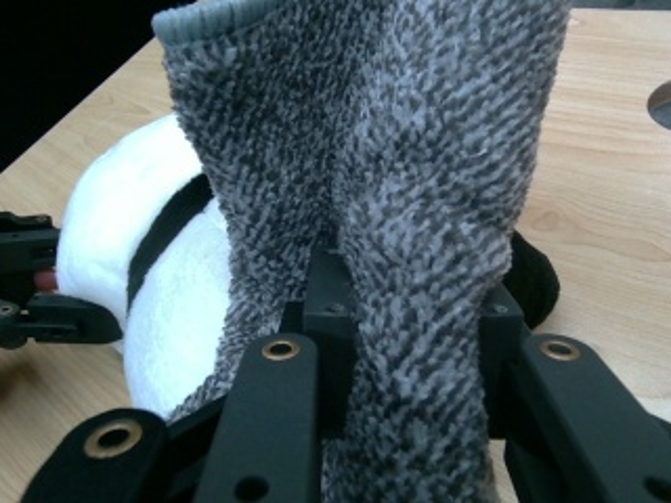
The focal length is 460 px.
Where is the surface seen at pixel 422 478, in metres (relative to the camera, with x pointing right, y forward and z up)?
(0.014, 0.071, -0.036)

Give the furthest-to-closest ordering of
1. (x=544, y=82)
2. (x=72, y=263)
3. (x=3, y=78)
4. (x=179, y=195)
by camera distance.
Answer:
(x=3, y=78), (x=72, y=263), (x=179, y=195), (x=544, y=82)

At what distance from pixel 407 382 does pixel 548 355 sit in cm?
2.3

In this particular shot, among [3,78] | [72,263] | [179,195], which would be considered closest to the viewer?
[179,195]

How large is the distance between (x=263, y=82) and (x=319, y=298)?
0.137ft

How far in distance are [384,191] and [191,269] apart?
0.088 metres

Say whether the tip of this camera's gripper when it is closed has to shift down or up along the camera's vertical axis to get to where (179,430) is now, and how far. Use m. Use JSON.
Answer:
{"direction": "down", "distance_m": 0.017}

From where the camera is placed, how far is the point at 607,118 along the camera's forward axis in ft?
0.855

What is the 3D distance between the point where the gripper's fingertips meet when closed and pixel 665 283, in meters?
0.162

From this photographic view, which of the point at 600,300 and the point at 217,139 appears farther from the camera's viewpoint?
the point at 600,300

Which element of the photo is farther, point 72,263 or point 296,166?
point 72,263

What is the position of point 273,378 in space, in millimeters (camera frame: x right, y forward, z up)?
(-9, 66, -18)

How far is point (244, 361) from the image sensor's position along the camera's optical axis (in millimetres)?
70

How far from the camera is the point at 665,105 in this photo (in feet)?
0.835

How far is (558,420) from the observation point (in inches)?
2.23

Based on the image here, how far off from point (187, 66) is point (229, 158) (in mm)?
18

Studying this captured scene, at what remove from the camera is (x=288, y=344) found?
0.075 metres

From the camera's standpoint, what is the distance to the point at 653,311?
0.639ft

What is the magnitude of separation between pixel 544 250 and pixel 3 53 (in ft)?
1.996

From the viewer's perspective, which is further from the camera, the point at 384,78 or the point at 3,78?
the point at 3,78

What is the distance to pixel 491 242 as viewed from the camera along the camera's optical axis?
0.076 m

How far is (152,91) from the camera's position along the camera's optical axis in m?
0.480

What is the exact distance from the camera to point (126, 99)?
0.490 metres

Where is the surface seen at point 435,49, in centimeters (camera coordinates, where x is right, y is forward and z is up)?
(1.6, 7.4, 3.3)

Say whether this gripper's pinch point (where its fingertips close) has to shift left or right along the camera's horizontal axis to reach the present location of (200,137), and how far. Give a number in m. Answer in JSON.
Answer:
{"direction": "left", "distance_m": 0.040}

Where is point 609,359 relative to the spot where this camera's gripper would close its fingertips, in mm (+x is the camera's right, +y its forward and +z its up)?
(104, 78, -38)

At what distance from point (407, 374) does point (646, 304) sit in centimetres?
17.9
